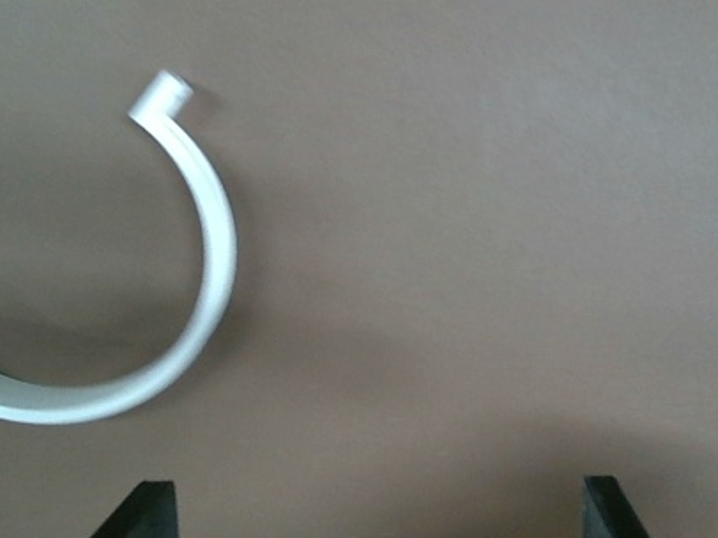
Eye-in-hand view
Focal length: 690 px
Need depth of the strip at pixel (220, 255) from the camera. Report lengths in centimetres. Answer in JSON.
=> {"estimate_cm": 32.5}
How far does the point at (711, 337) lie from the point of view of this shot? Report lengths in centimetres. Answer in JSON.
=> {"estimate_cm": 35.5}
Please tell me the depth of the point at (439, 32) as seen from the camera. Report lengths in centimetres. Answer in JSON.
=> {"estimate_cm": 32.1}
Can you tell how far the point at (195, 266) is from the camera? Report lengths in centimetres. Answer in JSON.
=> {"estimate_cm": 34.2}
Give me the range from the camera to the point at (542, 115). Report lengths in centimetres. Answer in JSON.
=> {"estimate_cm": 33.0}
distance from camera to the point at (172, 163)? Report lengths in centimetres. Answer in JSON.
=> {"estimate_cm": 33.2}
